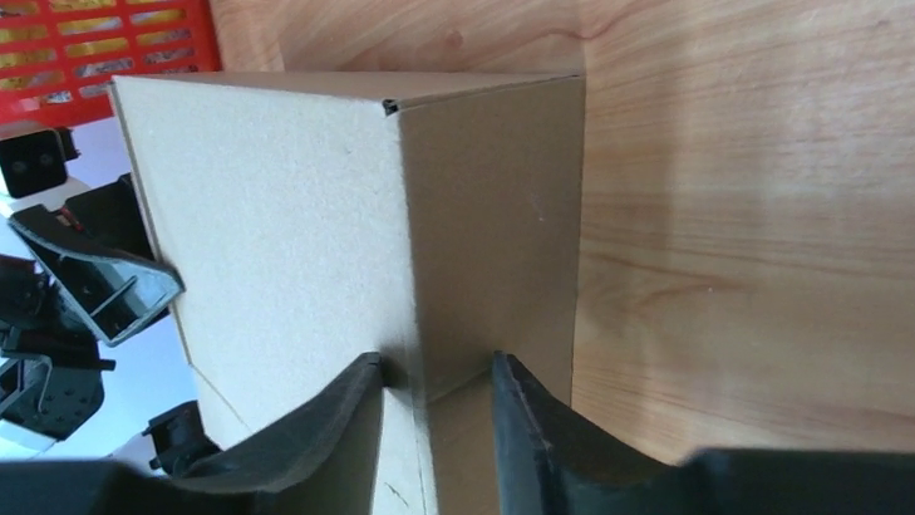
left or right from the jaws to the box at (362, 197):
left
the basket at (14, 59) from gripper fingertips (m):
0.414
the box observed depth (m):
0.128
